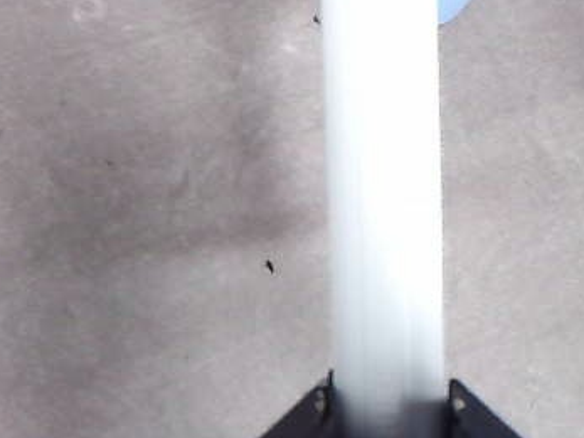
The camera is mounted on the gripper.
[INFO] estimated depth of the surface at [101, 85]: 34 centimetres
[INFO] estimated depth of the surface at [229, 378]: 31 centimetres
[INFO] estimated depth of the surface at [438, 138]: 12 centimetres
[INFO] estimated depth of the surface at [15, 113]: 34 centimetres
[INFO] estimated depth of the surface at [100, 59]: 35 centimetres
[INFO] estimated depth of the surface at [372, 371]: 11 centimetres
